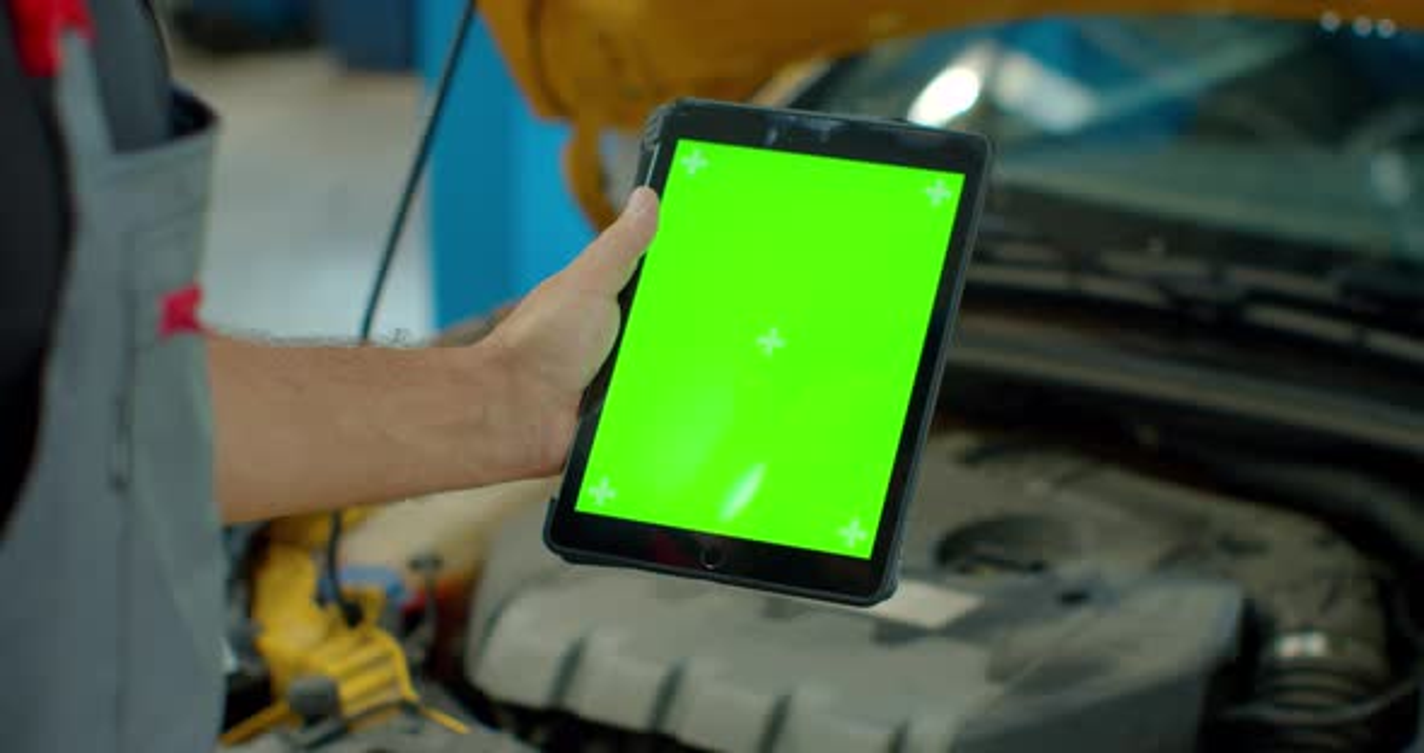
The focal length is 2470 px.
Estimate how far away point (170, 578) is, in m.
1.019
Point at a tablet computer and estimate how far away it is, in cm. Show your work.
Position in the image: (773, 353)
Opposite edges: (691, 575), (860, 121)
Apparent span = √((860 − 691)² + (575 − 121)²) = 484 px
Real span ≈ 25.2 cm
Distance from the camera = focal length × real span ÷ apparent span = 2470 × 25.2 ÷ 484 = 128.6 cm
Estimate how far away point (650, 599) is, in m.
1.479
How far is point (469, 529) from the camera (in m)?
1.643
